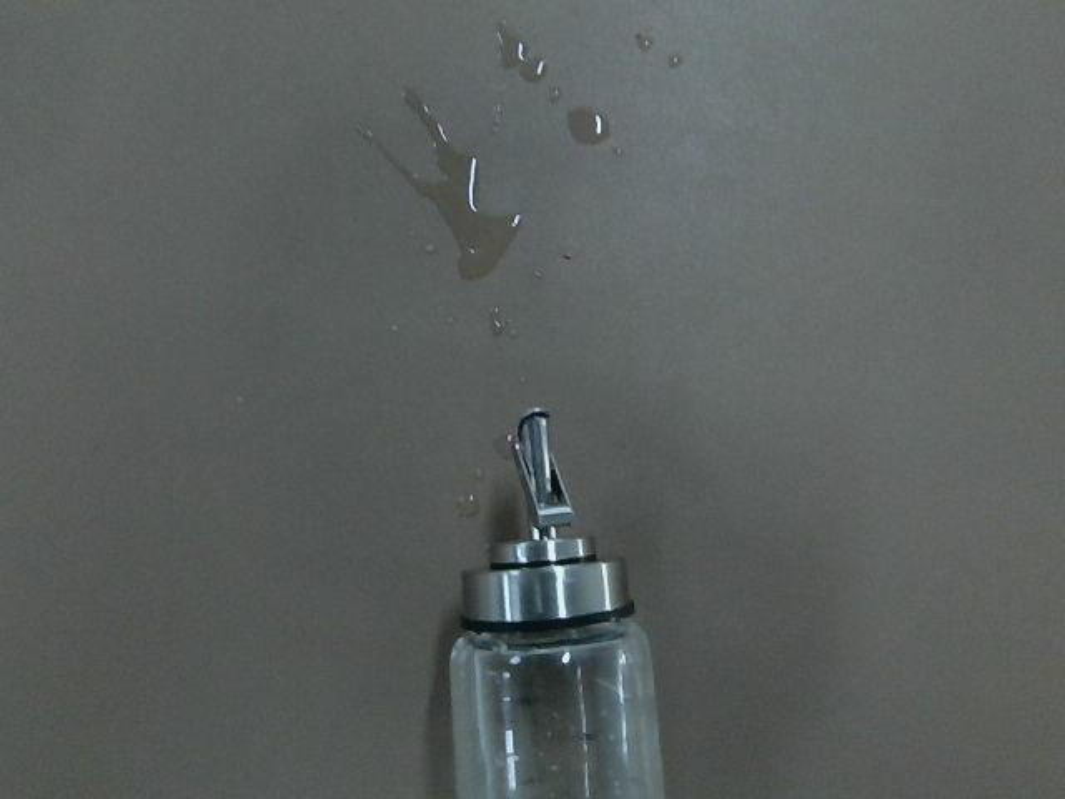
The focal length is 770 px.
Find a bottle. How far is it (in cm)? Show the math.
Position in the image: (549, 748)
Endpoints: (463, 611), (631, 602)
Apparent size = √((631 - 463)² + (611 - 602)²) = 168 px
Real size ≈ 5.2 cm
Distance = focal length × real size / apparent size = 770 × 5.2 / 168 = 23.8 cm
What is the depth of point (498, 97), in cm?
28.1
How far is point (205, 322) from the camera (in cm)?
26.5
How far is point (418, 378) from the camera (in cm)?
26.5
